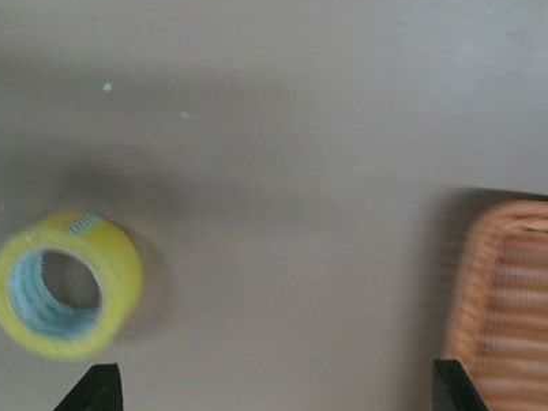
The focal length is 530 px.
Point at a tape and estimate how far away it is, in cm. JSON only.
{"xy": [51, 327], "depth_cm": 40.6}
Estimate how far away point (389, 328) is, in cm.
44.6
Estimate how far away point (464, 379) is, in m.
0.133
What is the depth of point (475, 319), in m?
0.387
